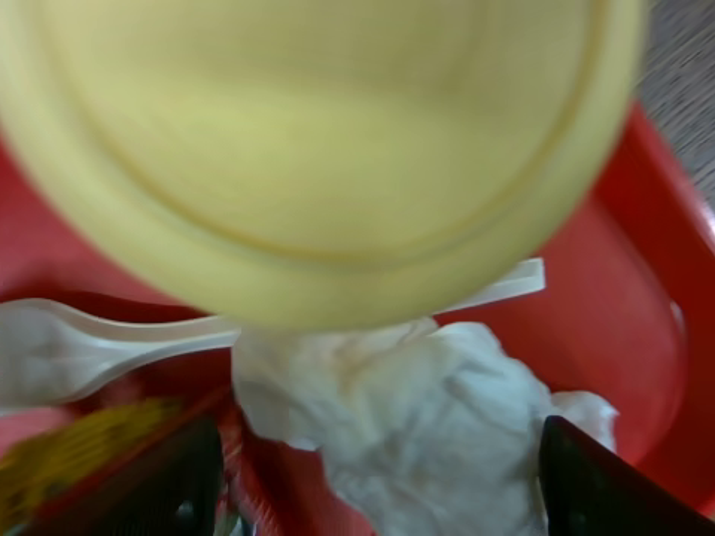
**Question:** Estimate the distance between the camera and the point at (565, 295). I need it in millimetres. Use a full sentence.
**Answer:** The distance between the camera and the point at (565, 295) comes out to 132 millimeters.

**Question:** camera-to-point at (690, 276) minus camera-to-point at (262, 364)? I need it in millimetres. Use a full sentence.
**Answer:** How much farther the point at (690, 276) is than the point at (262, 364) from the camera: 26 millimeters.

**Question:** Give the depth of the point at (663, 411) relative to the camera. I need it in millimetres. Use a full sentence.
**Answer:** Seen from the camera, the point at (663, 411) lies at a depth of 140 millimeters.

